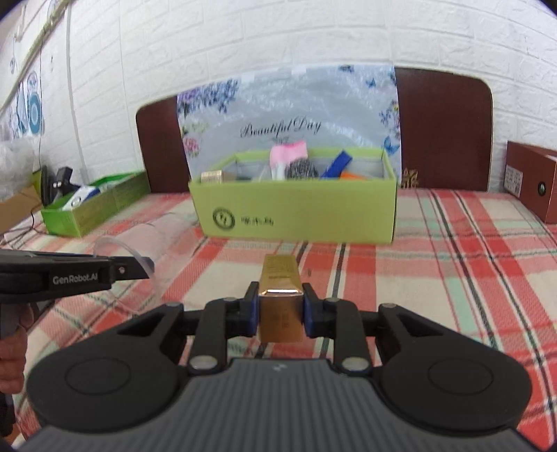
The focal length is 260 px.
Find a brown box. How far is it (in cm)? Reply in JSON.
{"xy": [281, 294], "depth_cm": 11.6}
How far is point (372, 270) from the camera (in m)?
0.273
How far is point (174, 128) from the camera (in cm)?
56.7
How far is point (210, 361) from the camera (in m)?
0.058
